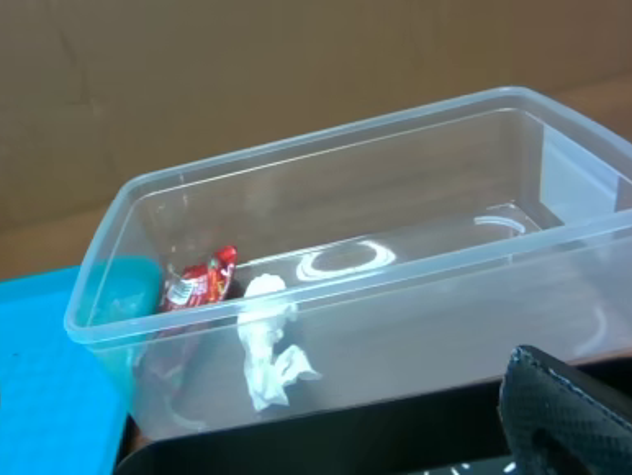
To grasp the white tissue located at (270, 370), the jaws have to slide right.
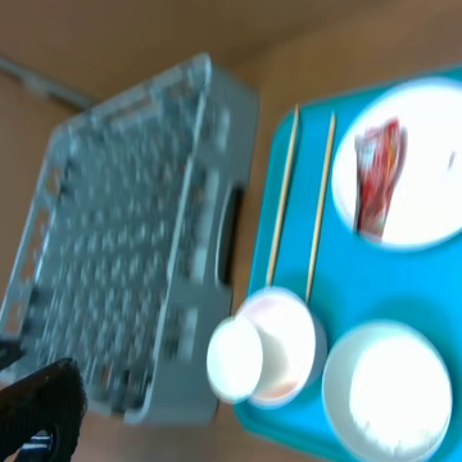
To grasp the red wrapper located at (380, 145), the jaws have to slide right.
